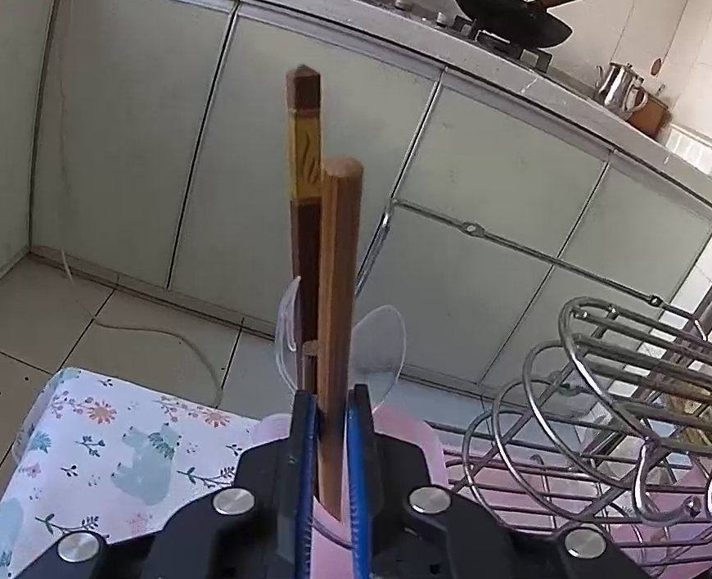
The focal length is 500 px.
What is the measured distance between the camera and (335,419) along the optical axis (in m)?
0.116

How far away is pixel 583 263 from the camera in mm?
1056

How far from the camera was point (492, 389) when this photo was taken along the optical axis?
1.267 m

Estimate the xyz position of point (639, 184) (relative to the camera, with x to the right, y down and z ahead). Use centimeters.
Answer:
(61.6, -22.0, 95.2)

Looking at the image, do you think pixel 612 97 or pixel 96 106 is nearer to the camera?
pixel 96 106

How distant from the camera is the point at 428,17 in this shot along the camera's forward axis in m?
1.259

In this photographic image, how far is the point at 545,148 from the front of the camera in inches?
36.30

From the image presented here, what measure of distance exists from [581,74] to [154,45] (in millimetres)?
1221

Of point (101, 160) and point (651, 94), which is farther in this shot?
point (651, 94)

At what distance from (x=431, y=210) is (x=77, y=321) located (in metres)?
0.799

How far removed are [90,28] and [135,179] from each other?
0.336 m

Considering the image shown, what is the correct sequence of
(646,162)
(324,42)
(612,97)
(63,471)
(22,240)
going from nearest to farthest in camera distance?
(63,471)
(324,42)
(646,162)
(22,240)
(612,97)

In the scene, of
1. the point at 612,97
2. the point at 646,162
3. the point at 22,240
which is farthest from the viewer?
the point at 612,97

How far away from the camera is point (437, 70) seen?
85.1 centimetres

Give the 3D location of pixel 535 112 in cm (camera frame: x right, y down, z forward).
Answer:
(34.8, -33.6, 88.5)

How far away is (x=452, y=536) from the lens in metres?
0.072

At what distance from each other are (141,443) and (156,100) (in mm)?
775

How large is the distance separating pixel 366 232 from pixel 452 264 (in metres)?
0.198

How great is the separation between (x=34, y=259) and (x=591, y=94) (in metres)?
1.573

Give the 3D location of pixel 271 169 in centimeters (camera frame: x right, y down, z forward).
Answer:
(-16.4, -23.3, 95.6)

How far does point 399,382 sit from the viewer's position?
4.075ft

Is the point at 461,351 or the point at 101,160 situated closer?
the point at 101,160

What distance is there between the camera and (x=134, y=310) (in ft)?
3.597
